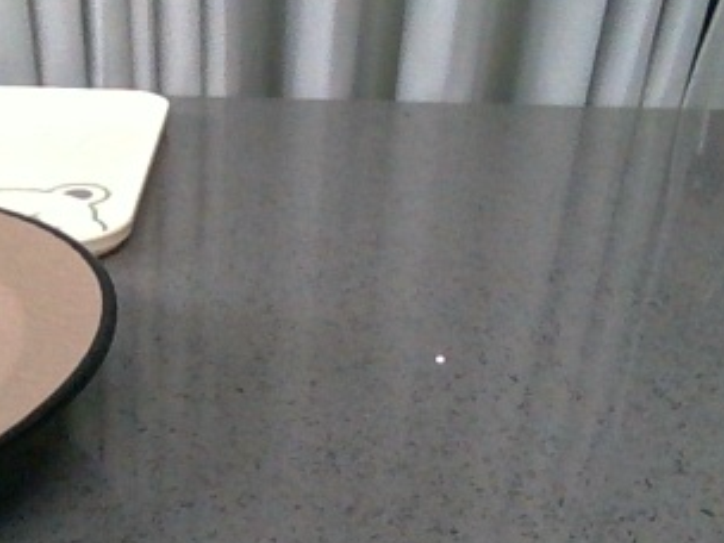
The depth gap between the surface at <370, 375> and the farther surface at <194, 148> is 9.6 inches.
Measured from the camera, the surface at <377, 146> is 25.4 inches away.
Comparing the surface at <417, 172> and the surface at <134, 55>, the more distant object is the surface at <134, 55>.
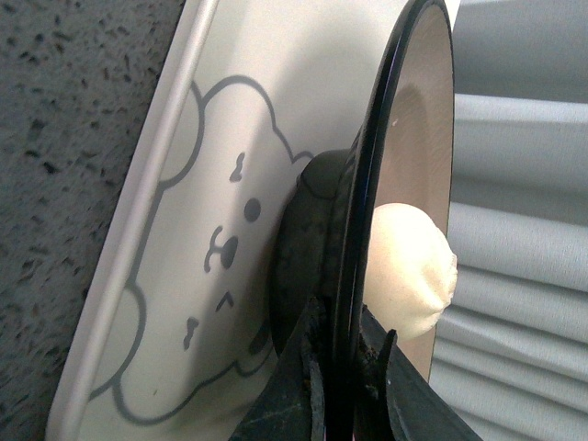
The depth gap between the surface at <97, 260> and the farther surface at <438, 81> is 3.7 inches.
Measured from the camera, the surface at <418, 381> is 2.7 inches away.
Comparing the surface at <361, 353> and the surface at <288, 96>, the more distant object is the surface at <288, 96>.
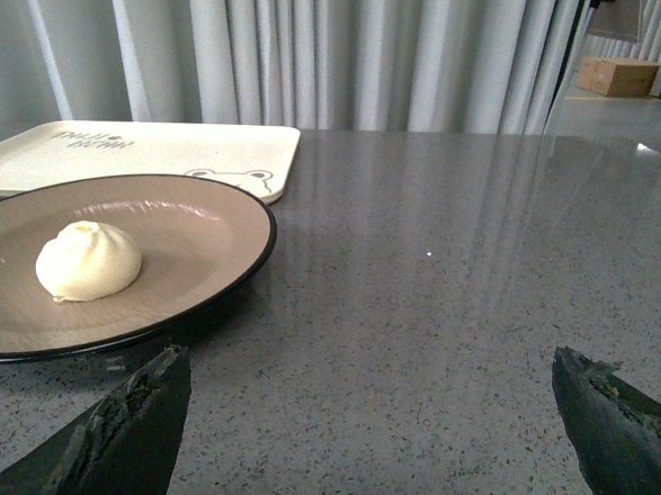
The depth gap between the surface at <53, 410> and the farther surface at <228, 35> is 17.0 inches.
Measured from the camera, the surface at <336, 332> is 11.2 inches away.
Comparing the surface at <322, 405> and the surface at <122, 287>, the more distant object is the surface at <122, 287>.
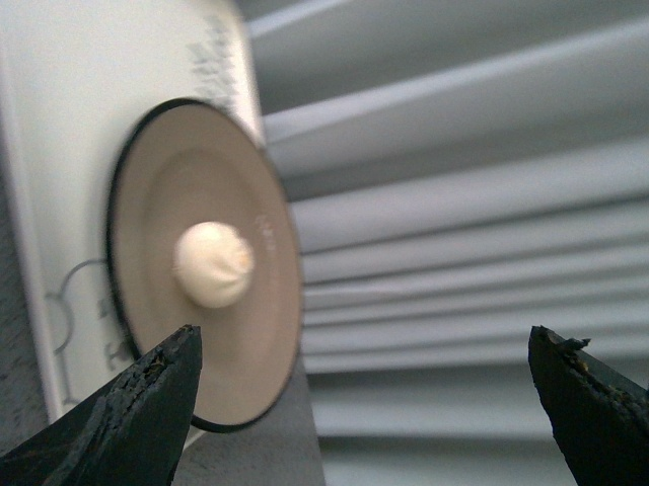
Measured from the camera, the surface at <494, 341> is 16.5 inches away.
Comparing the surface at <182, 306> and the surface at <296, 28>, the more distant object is the surface at <296, 28>.
